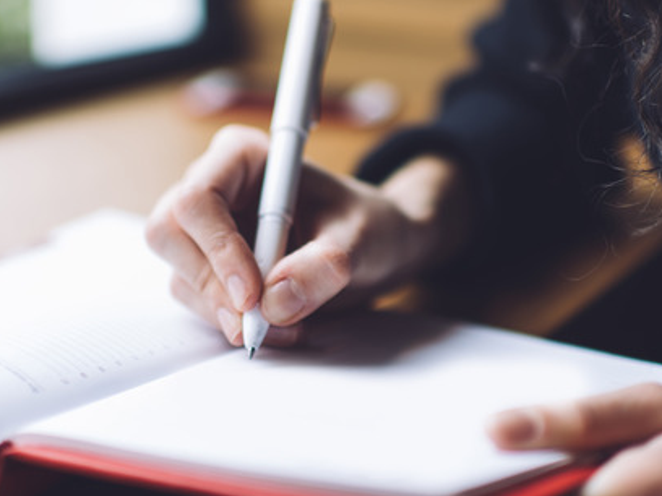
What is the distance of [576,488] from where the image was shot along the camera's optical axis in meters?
0.42

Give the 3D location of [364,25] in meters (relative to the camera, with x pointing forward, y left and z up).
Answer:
(1.43, -0.05, 0.32)

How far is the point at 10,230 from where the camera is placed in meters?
0.83

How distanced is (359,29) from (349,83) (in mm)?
77

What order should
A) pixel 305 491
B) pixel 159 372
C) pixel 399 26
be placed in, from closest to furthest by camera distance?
pixel 305 491
pixel 159 372
pixel 399 26

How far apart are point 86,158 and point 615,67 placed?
22.1 inches

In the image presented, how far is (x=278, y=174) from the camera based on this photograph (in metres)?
0.61

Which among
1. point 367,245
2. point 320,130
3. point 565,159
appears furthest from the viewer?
point 320,130

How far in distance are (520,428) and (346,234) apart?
0.76ft

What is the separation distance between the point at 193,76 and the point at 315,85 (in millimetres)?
786

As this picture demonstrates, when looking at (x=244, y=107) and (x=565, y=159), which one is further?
(x=244, y=107)

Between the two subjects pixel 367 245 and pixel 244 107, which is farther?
pixel 244 107

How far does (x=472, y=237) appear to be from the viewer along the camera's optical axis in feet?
2.59

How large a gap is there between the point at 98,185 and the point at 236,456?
594mm

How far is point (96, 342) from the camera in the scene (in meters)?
0.53

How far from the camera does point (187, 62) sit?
4.67 ft

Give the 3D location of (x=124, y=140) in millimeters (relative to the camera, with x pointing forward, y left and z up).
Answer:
(1110, 231, 121)

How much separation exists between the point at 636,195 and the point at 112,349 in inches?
24.6

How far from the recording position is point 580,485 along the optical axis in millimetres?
423

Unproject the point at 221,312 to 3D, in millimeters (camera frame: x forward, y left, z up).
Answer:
(562, 61, -36)

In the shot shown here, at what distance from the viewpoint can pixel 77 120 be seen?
46.5 inches

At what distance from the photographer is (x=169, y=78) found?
1.39 meters

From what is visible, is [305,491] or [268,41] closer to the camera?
[305,491]
